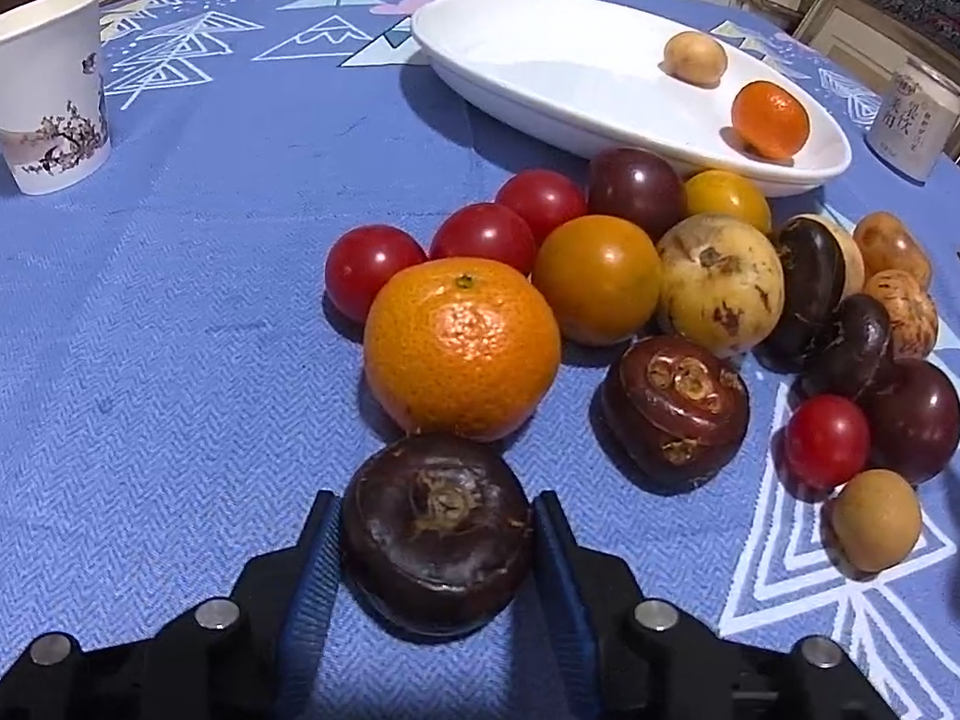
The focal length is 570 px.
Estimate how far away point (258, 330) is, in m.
0.16
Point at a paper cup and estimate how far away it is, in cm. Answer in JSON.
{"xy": [30, 62], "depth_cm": 16.0}
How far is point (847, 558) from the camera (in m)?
0.12
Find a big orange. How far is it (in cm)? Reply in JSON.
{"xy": [461, 349], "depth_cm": 12.1}
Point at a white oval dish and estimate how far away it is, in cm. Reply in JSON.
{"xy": [569, 70], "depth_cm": 30.6}
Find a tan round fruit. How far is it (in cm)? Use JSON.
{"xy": [722, 295], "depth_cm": 14.2}
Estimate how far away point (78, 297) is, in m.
0.17
